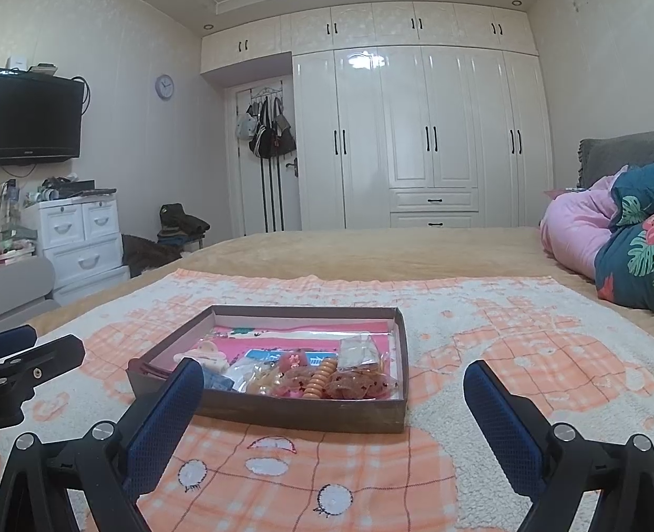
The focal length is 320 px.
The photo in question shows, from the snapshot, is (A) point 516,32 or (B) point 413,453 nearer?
(B) point 413,453

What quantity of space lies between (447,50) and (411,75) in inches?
17.74

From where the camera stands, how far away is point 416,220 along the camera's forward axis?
268.8 centimetres

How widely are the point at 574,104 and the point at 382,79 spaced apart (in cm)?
166.8

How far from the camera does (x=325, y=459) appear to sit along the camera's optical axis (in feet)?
0.743

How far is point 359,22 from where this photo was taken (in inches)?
92.93

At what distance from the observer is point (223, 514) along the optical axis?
163mm

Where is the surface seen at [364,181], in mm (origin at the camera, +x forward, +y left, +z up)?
(2709, -317, 725)

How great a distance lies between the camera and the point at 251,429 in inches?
10.53

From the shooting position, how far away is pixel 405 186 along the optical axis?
2.647 m

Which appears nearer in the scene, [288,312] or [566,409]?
[566,409]

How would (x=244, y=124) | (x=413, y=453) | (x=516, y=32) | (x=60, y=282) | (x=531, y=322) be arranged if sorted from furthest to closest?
(x=244, y=124) > (x=516, y=32) > (x=60, y=282) > (x=531, y=322) > (x=413, y=453)

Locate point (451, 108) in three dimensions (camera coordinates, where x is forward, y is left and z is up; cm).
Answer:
(241.2, -106.7, 137.2)

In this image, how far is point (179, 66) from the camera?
7.743ft

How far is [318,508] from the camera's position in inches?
6.90

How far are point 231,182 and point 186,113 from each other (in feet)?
3.397

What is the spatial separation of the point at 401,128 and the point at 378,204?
0.700 meters

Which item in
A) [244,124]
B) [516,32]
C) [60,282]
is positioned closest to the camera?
[60,282]

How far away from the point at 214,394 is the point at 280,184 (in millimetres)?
3263

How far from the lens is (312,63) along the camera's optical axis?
2543 mm

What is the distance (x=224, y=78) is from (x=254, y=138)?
2.567 feet

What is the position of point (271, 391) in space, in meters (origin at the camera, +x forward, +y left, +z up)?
(0.301, 0.056, -0.125)

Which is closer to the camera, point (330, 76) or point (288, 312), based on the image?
point (288, 312)
